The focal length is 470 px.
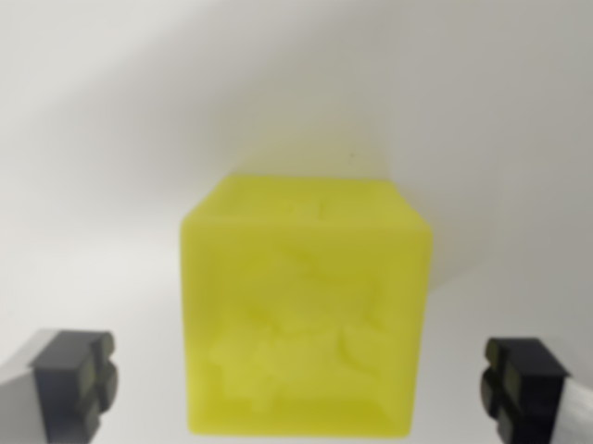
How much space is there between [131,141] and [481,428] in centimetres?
16.0

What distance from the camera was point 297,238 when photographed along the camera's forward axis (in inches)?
3.91

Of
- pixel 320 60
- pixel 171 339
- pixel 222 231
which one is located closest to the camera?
pixel 222 231

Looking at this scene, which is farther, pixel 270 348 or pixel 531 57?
pixel 531 57

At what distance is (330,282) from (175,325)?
0.271 feet

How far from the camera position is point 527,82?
0.140 metres

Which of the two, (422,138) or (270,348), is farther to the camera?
(422,138)

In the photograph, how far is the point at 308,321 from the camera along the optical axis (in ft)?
0.343

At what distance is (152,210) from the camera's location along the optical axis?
0.496 feet

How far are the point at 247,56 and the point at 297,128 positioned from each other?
0.082 ft

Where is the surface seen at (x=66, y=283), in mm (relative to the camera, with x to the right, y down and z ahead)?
(-80, 20, 159)

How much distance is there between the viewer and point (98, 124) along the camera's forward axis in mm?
143

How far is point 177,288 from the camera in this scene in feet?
0.523

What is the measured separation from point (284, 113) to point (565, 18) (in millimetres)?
85

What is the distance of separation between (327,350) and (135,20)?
10.5 centimetres

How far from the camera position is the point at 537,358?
10.0 centimetres

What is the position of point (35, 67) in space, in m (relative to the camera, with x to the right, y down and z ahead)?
(-0.078, -0.046, 0.138)

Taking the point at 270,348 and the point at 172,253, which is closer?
the point at 270,348

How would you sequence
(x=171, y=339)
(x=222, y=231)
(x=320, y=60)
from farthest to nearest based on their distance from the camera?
(x=171, y=339) > (x=320, y=60) > (x=222, y=231)

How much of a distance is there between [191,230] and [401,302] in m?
0.047

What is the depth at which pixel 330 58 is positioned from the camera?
5.42 inches

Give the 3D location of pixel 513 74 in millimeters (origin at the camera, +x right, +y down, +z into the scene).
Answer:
(62, -44, 139)

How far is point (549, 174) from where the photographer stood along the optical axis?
0.486 feet
